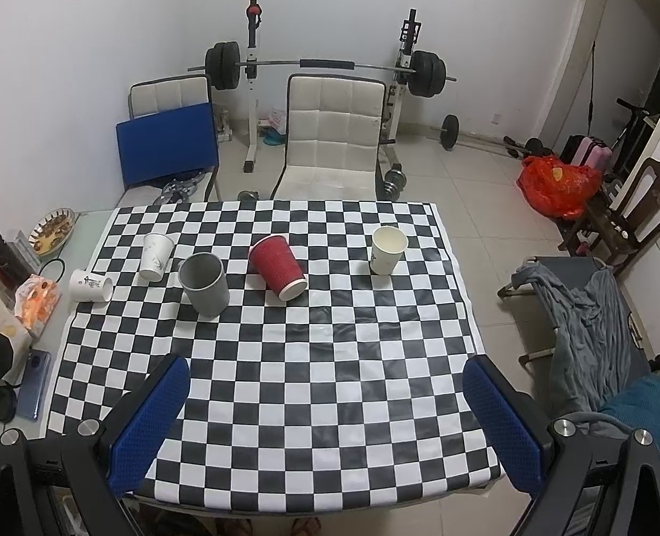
The spot at pixel (487, 201) or the spot at pixel (531, 332): which one is nearer the camera?
A: the spot at pixel (487, 201) B: the spot at pixel (531, 332)
B
Which has more distance from the camera: the spot at pixel (288, 449) or the spot at pixel (419, 293)?
A: the spot at pixel (288, 449) B: the spot at pixel (419, 293)
B
Could you estimate how far the spot at pixel (496, 164) is from the camera?
A: 11.6 ft B: 16.5 ft C: 8.2 ft D: 5.8 ft
C
How far is the spot at pixel (419, 293) from the spot at pixel (581, 235)?
A: 28.4 ft B: 14.4 ft C: 56.1 ft D: 7.3 ft
D
Which object has the greater depth, the spot at pixel (360, 178) or the spot at pixel (581, 235)?
A: the spot at pixel (581, 235) B: the spot at pixel (360, 178)
A
Between the spot at pixel (531, 332) and the spot at pixel (487, 201), what's the distance?
A: 1.7 ft B: 2.5 ft C: 3.5 ft
C
